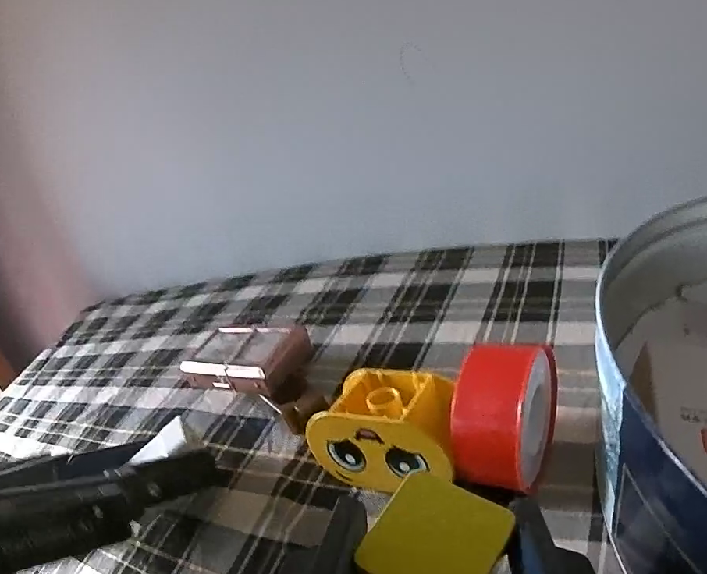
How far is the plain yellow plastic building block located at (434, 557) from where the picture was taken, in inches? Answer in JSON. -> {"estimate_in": 3.5}
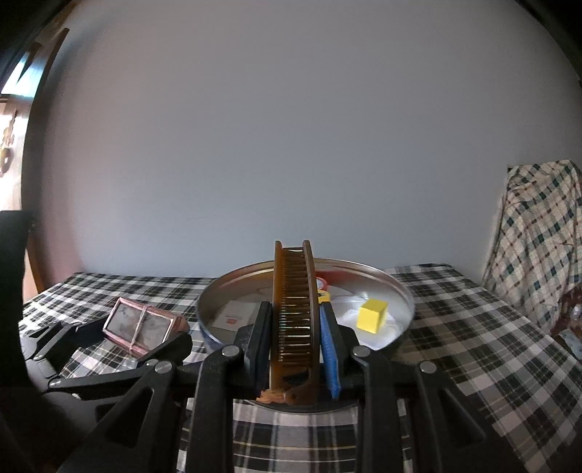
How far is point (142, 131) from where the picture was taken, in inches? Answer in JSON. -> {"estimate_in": 15.6}
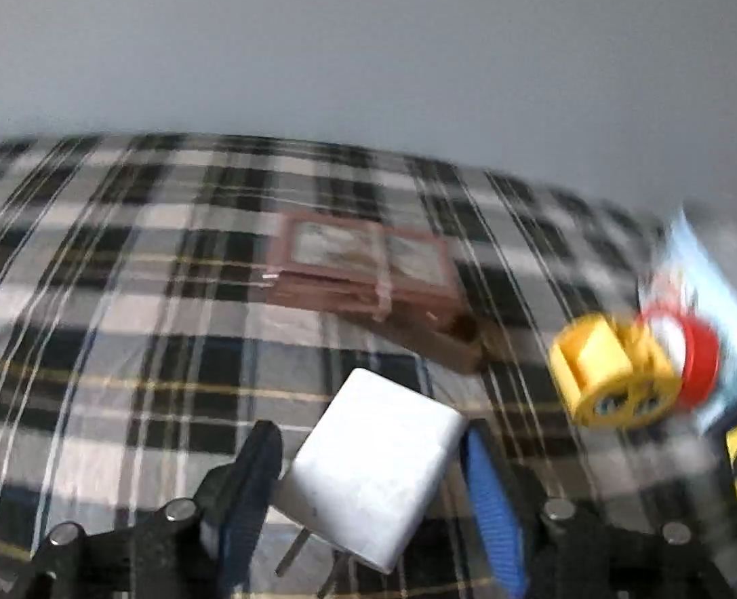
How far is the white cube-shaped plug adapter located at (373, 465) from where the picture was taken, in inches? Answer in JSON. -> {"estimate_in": 4.0}
